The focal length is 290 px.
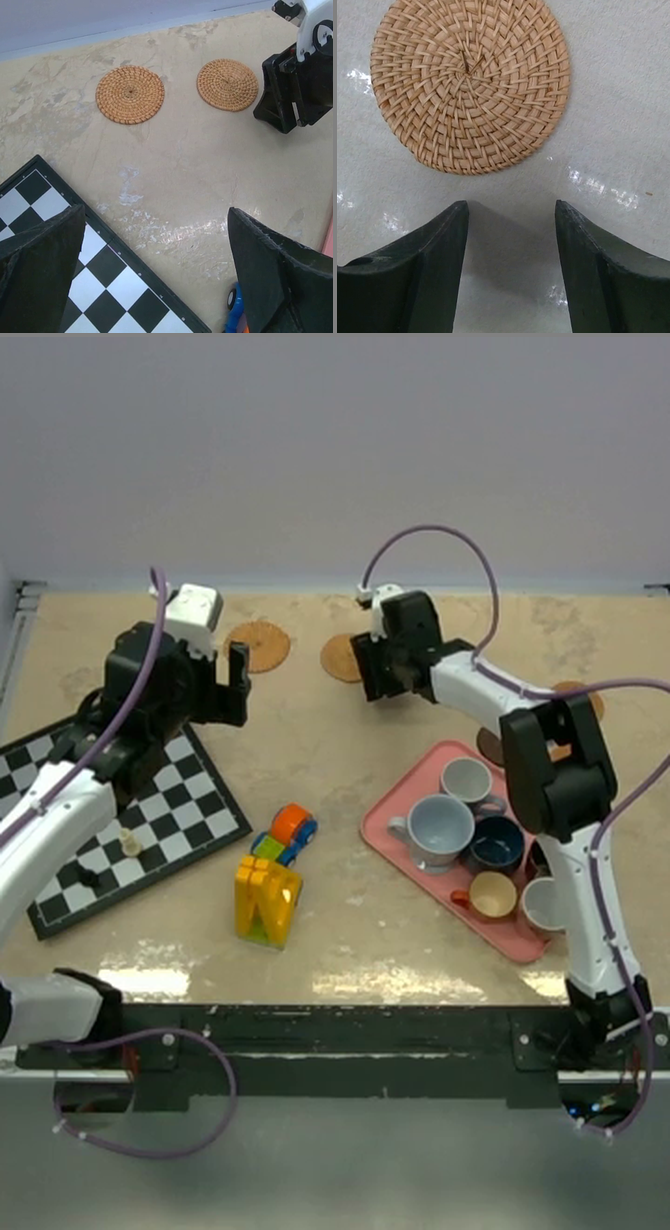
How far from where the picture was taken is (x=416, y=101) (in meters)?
0.15

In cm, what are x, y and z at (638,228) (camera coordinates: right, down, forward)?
(7.1, 3.3, 15.0)

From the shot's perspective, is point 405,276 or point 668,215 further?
point 668,215

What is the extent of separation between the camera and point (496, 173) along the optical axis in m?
0.15

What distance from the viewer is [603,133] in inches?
5.80

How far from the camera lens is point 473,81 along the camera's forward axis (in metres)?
0.15

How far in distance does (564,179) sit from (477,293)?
78 mm

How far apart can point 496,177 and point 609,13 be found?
0.325 ft

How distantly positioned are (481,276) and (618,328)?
10.0cm

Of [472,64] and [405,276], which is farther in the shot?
[472,64]

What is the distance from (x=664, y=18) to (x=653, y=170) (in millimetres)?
76

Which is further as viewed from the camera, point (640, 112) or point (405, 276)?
point (640, 112)

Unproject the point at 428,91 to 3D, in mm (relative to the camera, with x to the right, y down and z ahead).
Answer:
(-37, -37, 146)

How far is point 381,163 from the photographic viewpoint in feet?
0.51

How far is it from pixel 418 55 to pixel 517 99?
0.177 ft

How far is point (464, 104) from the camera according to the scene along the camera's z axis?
0.15 metres

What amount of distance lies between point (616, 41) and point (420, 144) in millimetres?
111

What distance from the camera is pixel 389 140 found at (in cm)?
15.3

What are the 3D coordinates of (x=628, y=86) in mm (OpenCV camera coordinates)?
(63, -40, 145)

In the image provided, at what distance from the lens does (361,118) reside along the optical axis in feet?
0.50

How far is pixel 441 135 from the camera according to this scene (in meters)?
0.15
